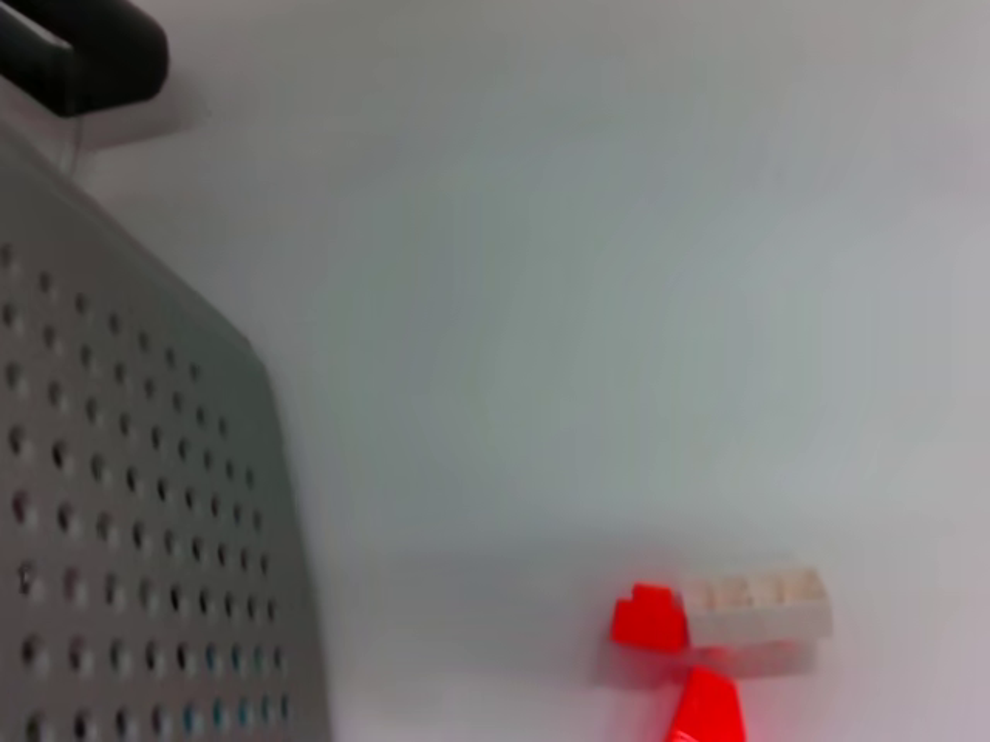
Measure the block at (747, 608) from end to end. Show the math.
Physical size ~ 3.0 cm
Endpoints: (685, 613), (829, 602)
Apparent size = sqrt((829 - 685)**2 + (613 - 602)**2) = 144 px
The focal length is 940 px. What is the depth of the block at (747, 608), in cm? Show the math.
Depth = focal length * physical size / apparent size = 940 * 3.0 / 144 = 19.6 cm
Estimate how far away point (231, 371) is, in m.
0.222
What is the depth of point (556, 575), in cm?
23.2
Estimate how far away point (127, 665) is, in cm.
14.7
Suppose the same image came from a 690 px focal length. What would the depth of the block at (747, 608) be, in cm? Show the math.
Depth = focal length * physical size / apparent size = 690 * 3.0 / 144 = 14.4 cm
